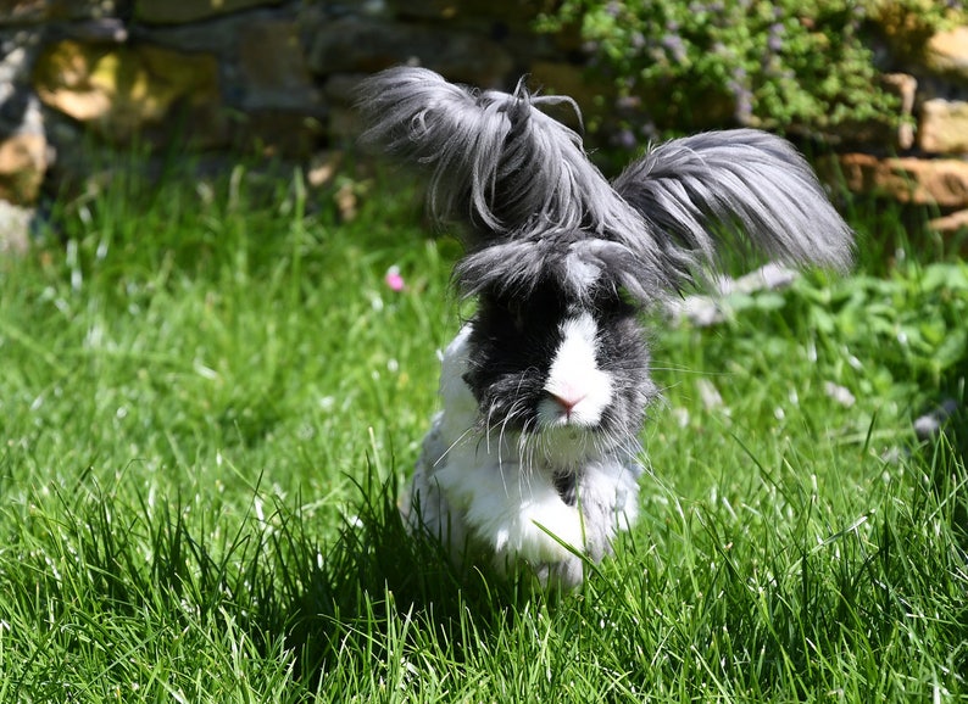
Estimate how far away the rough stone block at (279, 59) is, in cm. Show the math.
Endpoints: (280, 19), (280, 110)
True span ≈ 32.7 cm
Apparent span = 110 − 19 = 91 px
Focal length ≈ 1110 px
Distance = focal length × true span / apparent span = 1110 × 32.7 / 91 = 398.9 cm
